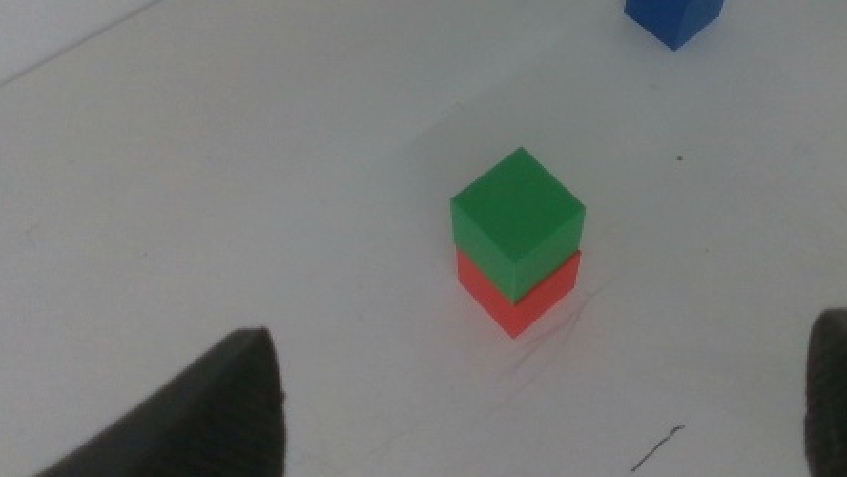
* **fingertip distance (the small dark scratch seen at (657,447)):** 15.4in
